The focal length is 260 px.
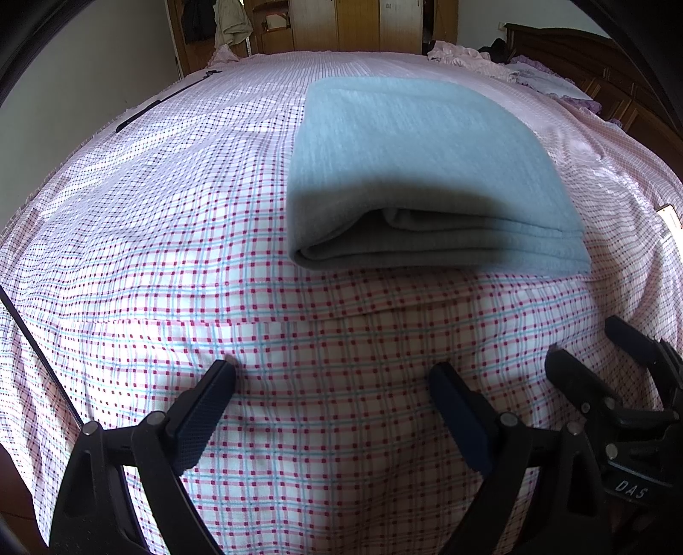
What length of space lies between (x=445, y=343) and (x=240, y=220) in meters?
0.110

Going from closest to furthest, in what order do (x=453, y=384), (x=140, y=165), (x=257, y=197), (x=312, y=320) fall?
1. (x=453, y=384)
2. (x=312, y=320)
3. (x=257, y=197)
4. (x=140, y=165)

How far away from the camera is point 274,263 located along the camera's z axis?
0.355ft

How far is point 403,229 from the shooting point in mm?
86

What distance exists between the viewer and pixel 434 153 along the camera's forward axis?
9.6cm

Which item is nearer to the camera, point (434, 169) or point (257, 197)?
point (434, 169)

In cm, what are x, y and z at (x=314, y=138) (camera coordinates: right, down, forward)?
(-0.7, -6.9, 10.3)

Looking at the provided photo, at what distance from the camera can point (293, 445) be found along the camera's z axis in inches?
3.26

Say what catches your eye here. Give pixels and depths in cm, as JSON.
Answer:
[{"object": "bed", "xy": [170, 213], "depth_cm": 13.1}]

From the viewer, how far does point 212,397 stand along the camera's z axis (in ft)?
0.258

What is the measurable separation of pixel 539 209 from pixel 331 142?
0.097 meters

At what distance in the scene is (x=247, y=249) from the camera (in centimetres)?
11.3

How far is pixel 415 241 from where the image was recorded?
88mm

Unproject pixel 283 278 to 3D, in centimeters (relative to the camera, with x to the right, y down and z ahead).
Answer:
(-1.9, -0.5, 10.5)

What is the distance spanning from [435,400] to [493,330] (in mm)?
40

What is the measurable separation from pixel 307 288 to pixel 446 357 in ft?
0.204

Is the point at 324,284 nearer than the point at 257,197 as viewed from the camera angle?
Yes

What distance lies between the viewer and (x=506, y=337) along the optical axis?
93 mm
